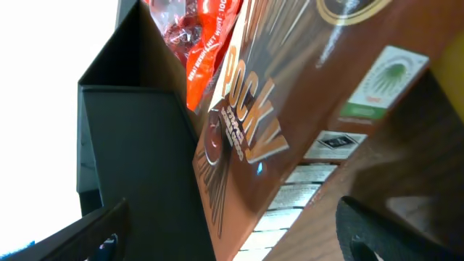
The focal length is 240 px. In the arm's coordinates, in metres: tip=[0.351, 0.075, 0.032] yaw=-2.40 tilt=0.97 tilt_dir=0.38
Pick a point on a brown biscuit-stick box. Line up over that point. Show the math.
Brown biscuit-stick box: pixel (328, 58)
Spot straight below the gripper: (241, 211)
Error right in the picture: about 0.038 m
Error up in the picture: about 0.058 m
Picture right, in the arm's axes = (cos(yaw), sin(yaw)) = (cos(-2.40), sin(-2.40)) = (-0.737, -0.675)
Picture up, in the arm's axes = (-sin(yaw), cos(yaw)) = (0.675, -0.737)
Move = error right * picture right + error up * picture up = 0.038 * (-0.737, -0.675) + 0.058 * (0.675, -0.737) = (0.011, -0.068) m
Goal = tip + move = (0.351, 0.075) + (0.011, -0.068) = (0.362, 0.007) m
Distance to move = sqrt(0.011^2 + (-0.068)^2) = 0.069 m
Already lined up (within 0.02 m)? 0.069 >= 0.02, so no
